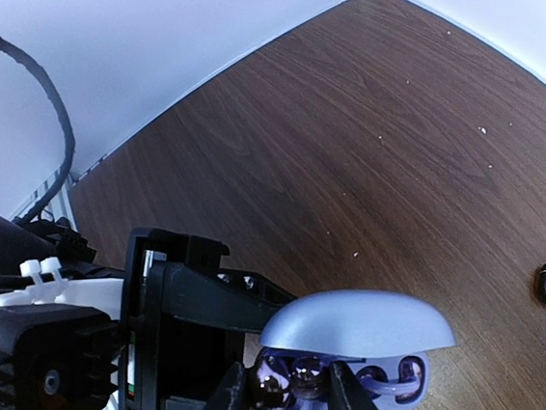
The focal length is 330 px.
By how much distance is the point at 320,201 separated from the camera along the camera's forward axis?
14.46 inches

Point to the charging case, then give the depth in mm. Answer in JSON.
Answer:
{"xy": [356, 322], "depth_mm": 83}

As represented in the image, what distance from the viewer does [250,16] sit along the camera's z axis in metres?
0.527

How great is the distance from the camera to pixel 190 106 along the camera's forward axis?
487 millimetres

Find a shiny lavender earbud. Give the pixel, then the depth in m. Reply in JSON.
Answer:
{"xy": [276, 390], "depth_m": 0.084}

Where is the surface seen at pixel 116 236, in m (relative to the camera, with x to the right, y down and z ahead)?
(-0.215, 0.044, 0.414)

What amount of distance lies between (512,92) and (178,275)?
498 millimetres

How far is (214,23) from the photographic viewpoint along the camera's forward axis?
49.9 cm

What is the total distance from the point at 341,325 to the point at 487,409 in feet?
0.956

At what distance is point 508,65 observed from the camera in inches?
15.44

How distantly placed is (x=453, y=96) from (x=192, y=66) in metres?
0.431

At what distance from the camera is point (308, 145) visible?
15.90 inches

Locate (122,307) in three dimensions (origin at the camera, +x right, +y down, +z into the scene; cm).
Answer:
(-6.6, 4.4, 12.8)

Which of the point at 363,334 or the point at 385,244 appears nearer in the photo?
the point at 363,334

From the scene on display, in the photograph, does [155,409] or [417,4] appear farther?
[417,4]

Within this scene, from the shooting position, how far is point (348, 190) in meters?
0.364

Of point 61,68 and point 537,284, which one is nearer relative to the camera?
point 537,284

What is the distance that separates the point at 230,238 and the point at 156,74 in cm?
32.5

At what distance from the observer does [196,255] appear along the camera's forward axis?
0.523 feet
